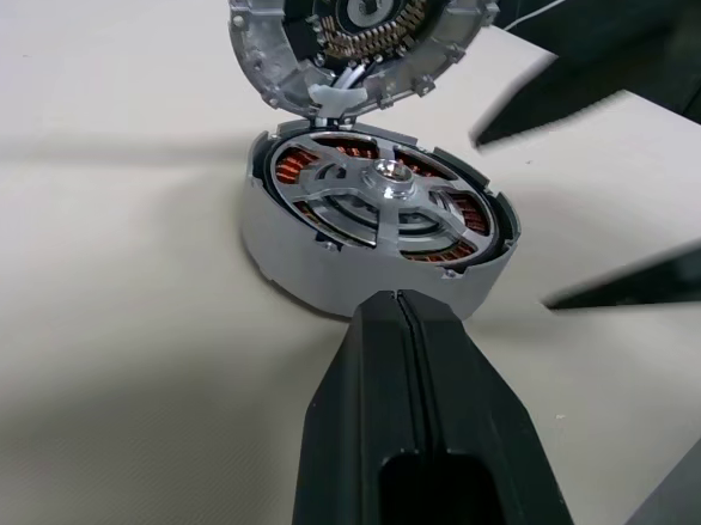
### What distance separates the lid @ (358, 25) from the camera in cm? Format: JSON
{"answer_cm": 15.2}

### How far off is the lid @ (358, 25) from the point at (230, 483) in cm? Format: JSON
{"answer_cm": 13.9}

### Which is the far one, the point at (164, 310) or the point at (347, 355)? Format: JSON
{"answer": "point at (164, 310)"}

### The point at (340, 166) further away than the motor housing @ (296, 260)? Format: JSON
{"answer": true}

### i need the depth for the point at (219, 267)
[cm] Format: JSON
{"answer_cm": 14.8}

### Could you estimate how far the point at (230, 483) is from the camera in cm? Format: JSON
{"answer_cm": 9.6}

